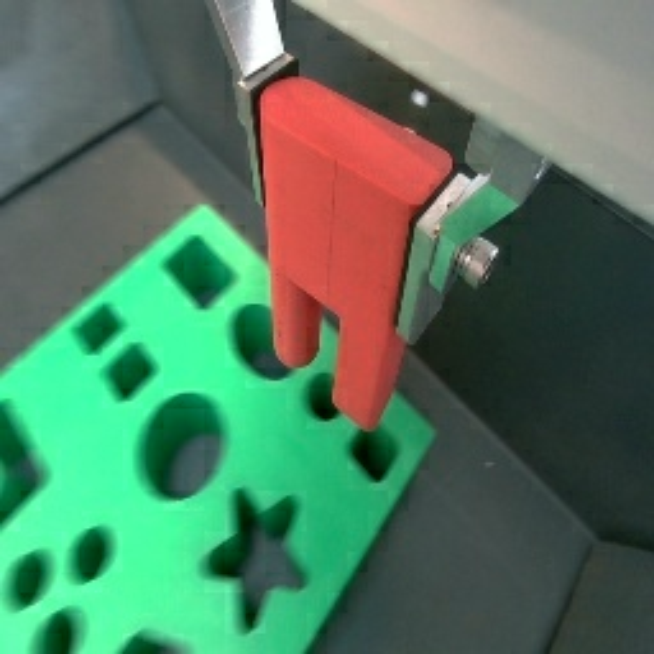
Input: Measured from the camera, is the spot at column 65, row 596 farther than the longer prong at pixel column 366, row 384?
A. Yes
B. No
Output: A
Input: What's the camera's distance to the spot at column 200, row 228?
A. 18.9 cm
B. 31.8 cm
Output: B
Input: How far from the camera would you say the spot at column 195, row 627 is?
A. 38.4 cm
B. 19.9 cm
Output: B
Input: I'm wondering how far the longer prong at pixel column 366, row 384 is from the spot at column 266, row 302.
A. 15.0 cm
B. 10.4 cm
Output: A
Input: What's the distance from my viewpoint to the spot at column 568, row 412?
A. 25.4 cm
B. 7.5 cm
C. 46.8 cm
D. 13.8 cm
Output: A
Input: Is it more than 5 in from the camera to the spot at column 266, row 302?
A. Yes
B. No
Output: A
